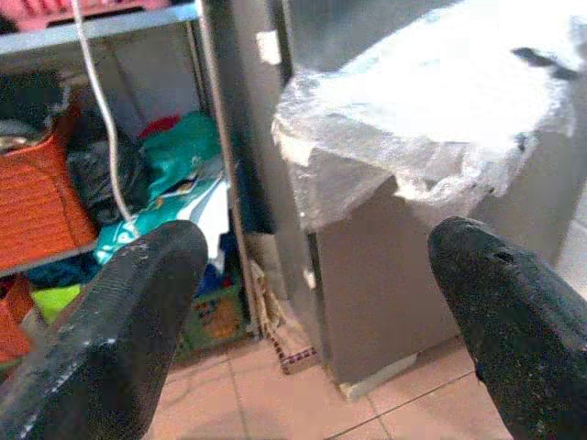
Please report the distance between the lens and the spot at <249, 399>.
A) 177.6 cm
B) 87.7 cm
B)
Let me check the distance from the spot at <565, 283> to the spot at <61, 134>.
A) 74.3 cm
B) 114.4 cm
A)
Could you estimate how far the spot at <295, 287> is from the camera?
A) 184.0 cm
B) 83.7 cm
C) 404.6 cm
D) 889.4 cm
B)
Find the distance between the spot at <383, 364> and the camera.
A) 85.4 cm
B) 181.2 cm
A)
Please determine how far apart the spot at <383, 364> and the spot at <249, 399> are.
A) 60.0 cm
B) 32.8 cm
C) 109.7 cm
B)
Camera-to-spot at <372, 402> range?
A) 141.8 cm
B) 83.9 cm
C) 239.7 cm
B)
